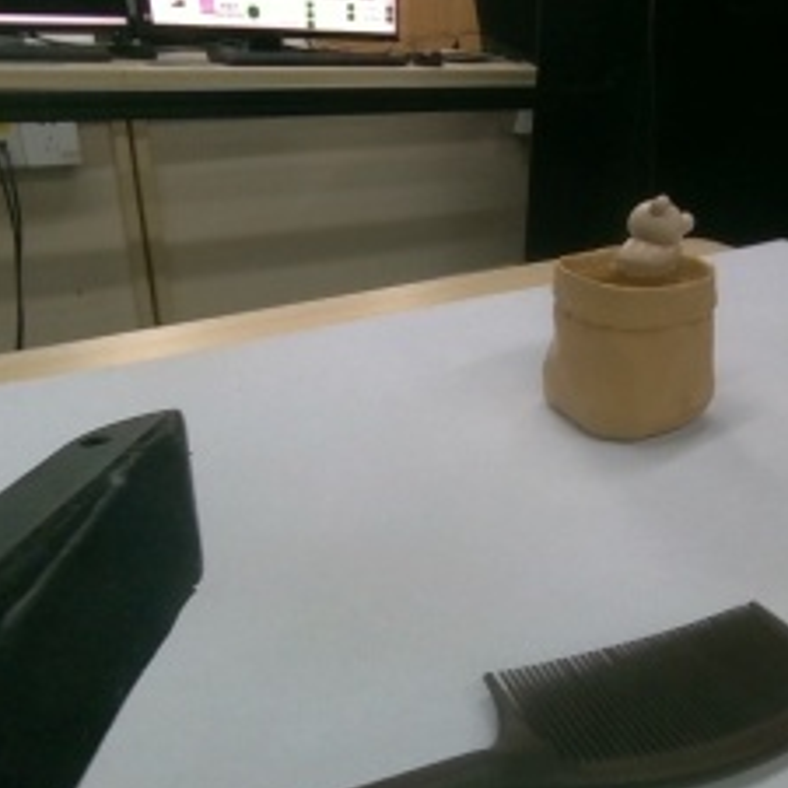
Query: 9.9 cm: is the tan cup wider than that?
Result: nope
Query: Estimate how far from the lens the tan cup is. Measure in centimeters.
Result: 34.5
